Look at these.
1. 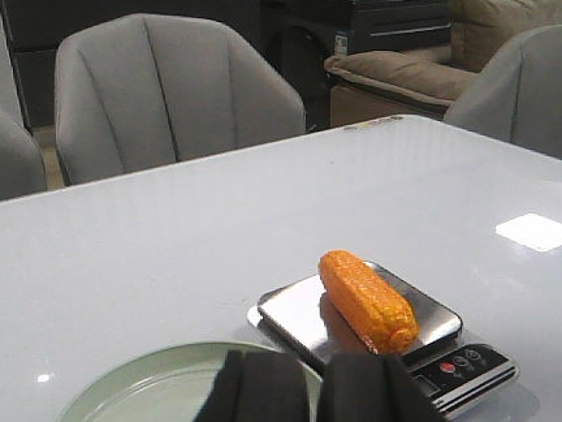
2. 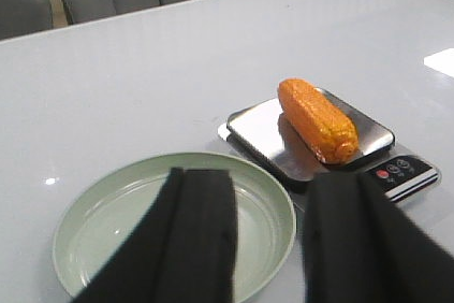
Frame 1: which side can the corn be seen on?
Right
